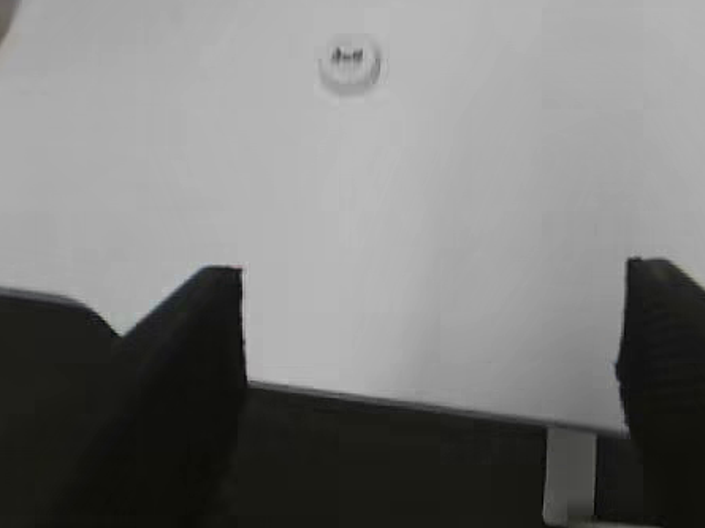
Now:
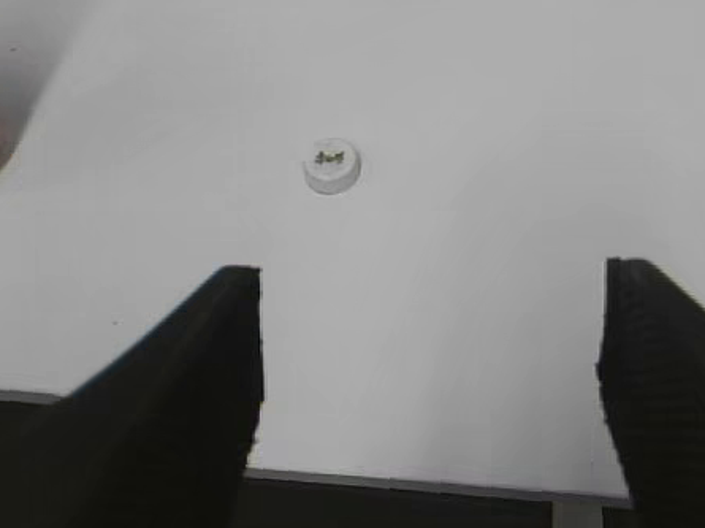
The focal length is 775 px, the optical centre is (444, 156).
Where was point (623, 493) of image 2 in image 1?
[623, 430]
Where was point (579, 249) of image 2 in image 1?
[603, 173]
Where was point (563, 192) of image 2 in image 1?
[591, 110]
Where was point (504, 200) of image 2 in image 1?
[528, 115]
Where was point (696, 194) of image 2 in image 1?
out of view
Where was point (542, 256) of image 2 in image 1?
[564, 177]
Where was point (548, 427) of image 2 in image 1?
[559, 356]
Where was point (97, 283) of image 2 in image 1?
[98, 178]
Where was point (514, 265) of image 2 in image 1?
[534, 186]
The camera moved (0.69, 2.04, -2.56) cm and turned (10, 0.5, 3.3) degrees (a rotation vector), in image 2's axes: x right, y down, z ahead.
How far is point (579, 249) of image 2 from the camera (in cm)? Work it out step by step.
Match in image 1: (603, 173)
Lens distortion: small
Corrected for the turn = (603, 173) rotated by (-10, -0.5, -3.3) degrees = (603, 301)
Shift in y = 301 − 249 = 52 px
Pixels from centre = 301 − 156 = 145 px
Depth = (focal length × move down − pixels from centre × move ahead) / shift = (775 × 2.04 − 145 × (-2.56)) / 52 = (1581 − (-371.2)) / 52 = 1952.2 / 52 = 37.5 cm
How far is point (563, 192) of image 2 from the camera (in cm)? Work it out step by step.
Match in image 1: (591, 110)
Lens distortion: small
Corrected for the turn = (591, 110) rotated by (-10, -0.5, -3.3) degrees = (586, 237)
Shift in y = 237 − 192 = 45 px
Pixels from centre = 237 − 156 = 81 px
Depth = (focal length × move down − pixels from centre × move ahead) / shift = (775 × 2.04 − 81 × (-2.56)) / 45 = (1581 − (-207.36)) / 45 = 1788.36 / 45 = 39.7 cm
